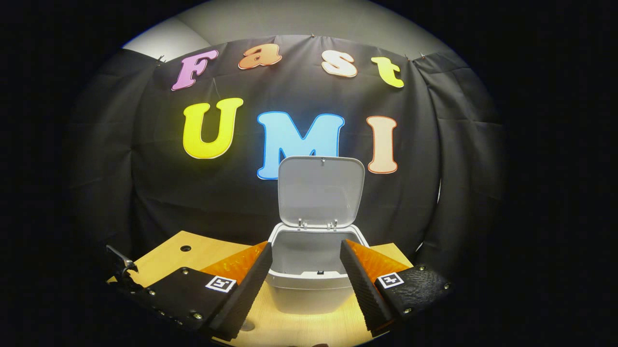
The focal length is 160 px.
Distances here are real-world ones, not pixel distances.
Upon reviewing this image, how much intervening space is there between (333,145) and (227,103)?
1.668ft

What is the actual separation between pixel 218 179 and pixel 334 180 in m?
0.494

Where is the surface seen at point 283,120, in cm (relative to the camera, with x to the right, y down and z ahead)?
(-9.5, -25.9, 57.7)

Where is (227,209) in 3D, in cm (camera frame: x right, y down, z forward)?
(-34.5, 15.9, 59.5)

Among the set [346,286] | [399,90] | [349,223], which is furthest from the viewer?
[399,90]

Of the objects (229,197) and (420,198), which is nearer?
(229,197)

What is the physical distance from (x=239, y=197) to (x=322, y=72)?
0.757m

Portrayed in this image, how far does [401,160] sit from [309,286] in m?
0.711

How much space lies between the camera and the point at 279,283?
0.194 meters

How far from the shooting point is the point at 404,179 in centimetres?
66.0

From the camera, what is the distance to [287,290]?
200 millimetres

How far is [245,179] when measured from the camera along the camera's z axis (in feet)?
1.931

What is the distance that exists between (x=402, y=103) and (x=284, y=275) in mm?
937

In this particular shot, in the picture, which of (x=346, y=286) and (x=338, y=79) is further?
(x=338, y=79)

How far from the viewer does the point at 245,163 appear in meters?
0.581

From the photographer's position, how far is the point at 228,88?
526 mm

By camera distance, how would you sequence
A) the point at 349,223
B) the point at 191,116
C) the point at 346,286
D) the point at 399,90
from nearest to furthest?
1. the point at 346,286
2. the point at 349,223
3. the point at 191,116
4. the point at 399,90

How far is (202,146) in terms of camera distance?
54.0 cm

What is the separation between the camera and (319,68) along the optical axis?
567 mm

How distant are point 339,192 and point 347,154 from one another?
12.65 inches

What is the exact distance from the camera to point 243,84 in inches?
21.08

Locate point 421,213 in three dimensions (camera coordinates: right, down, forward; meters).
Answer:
(0.661, 0.236, 0.685)

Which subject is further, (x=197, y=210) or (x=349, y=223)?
(x=197, y=210)
